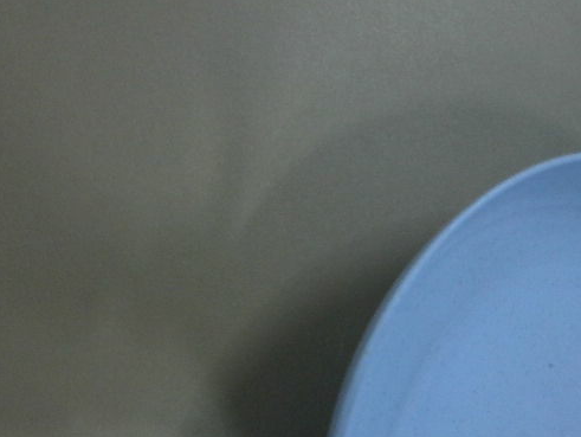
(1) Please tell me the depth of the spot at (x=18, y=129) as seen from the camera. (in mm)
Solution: In camera coordinates, the spot at (x=18, y=129) has a depth of 167 mm.
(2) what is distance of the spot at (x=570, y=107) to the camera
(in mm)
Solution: The spot at (x=570, y=107) appears at a camera distance of 235 mm.
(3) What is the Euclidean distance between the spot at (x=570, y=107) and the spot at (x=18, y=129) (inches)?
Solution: The spot at (x=570, y=107) and the spot at (x=18, y=129) are 8.4 in apart.
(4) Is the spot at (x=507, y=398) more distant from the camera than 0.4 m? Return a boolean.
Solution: false
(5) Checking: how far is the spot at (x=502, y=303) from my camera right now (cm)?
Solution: The distance from the camera to the spot at (x=502, y=303) is 19.3 cm.
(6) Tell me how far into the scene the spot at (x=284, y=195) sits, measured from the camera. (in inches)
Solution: The depth of the spot at (x=284, y=195) is 7.6 in.
